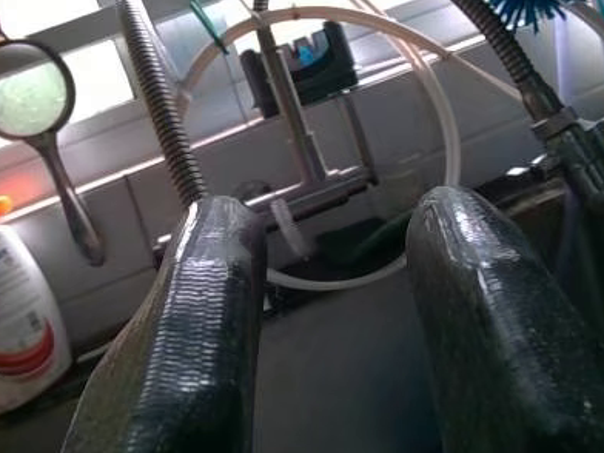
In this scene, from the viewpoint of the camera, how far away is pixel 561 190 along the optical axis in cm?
49.3

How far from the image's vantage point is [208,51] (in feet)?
1.46

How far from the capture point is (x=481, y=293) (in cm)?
7.1

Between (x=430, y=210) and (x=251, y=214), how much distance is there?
0.03 metres

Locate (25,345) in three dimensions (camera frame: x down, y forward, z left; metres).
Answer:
(0.088, 0.453, 0.204)

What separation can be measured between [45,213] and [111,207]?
0.173 ft

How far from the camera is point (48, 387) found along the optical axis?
18.23 inches

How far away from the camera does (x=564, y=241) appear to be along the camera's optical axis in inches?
19.49

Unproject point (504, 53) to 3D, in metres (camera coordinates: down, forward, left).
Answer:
(-0.096, 0.338, -0.112)

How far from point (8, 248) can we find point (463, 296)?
453mm

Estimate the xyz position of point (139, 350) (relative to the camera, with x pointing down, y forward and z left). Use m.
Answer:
(0.013, 0.063, 0.017)

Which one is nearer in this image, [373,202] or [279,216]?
[279,216]

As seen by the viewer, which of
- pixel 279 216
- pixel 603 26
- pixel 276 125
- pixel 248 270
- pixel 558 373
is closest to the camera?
pixel 558 373

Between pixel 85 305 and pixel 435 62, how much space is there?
35.7 cm

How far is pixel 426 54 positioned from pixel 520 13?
6.69 inches

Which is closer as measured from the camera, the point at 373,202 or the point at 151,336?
the point at 151,336

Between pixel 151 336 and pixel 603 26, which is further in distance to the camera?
pixel 603 26

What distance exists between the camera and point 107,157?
546 millimetres

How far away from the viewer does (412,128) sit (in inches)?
20.29

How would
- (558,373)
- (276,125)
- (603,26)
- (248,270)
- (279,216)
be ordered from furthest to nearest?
1. (276,125)
2. (279,216)
3. (603,26)
4. (248,270)
5. (558,373)

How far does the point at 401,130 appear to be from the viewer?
513 mm

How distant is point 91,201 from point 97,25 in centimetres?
14.1

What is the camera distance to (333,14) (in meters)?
0.44
